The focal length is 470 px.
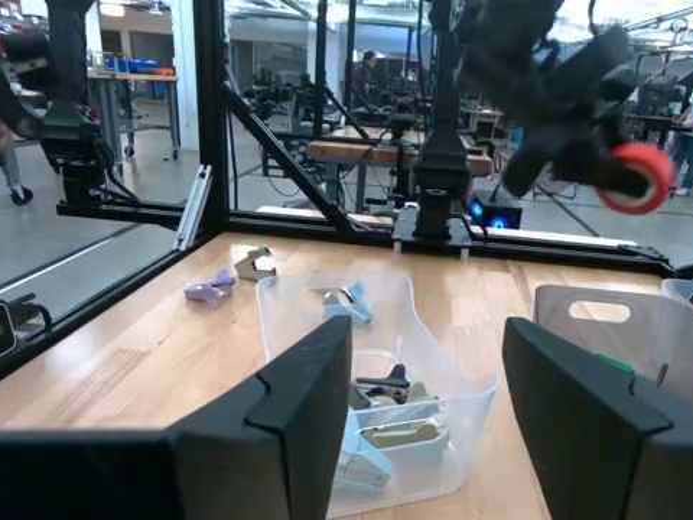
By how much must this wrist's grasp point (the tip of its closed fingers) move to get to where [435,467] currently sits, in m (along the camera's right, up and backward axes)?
(0.035, -0.111, -0.180)

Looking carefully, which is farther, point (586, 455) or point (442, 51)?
point (442, 51)

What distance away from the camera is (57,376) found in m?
0.413

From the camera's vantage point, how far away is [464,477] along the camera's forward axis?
0.982 feet

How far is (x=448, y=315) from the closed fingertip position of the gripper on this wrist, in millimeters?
450

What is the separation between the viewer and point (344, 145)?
1.824 metres

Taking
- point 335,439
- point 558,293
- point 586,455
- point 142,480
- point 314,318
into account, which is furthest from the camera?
point 314,318

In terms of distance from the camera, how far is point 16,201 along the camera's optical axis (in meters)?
3.711

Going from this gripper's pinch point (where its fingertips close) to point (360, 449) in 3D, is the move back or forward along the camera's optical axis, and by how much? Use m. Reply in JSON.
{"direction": "forward", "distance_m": 0.165}

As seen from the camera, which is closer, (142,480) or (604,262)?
(142,480)

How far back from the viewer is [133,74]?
377.5 cm

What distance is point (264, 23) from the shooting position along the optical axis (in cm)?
387.5

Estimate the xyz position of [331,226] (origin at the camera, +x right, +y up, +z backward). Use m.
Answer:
(-0.024, 0.058, -0.804)

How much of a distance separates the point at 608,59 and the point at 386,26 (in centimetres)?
308.6

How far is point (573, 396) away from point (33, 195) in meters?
4.527

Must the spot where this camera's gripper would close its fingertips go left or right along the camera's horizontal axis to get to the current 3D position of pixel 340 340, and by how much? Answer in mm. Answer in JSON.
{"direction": "left", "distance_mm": 22}

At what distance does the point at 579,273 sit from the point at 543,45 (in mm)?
398

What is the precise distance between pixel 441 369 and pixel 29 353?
36.2 cm

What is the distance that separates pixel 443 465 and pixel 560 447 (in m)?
0.236

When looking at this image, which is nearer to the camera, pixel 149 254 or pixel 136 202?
pixel 149 254

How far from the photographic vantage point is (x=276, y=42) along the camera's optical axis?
153.03 inches

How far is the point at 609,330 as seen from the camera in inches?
16.58

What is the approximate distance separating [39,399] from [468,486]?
0.331 meters

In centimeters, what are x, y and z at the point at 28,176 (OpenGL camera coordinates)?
(-242.3, 63.6, -379.7)

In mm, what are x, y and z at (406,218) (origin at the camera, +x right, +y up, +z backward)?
(107, 72, -820)

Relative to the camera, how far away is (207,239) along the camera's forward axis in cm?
77.2

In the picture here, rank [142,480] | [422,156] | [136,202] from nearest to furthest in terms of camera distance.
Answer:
[142,480]
[422,156]
[136,202]
